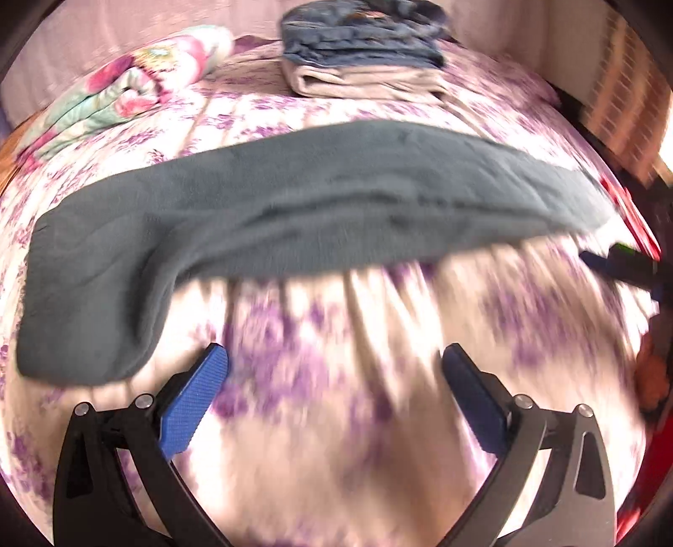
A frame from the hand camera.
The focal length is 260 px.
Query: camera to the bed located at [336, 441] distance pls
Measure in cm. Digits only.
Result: 8.5
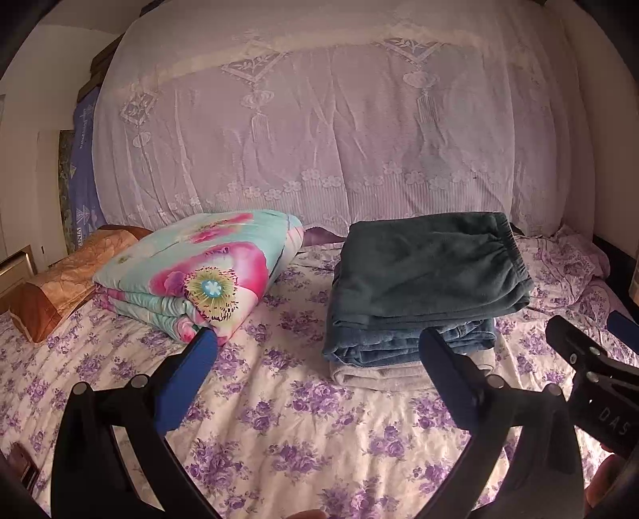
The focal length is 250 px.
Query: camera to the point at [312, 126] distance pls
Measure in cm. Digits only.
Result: 58.7
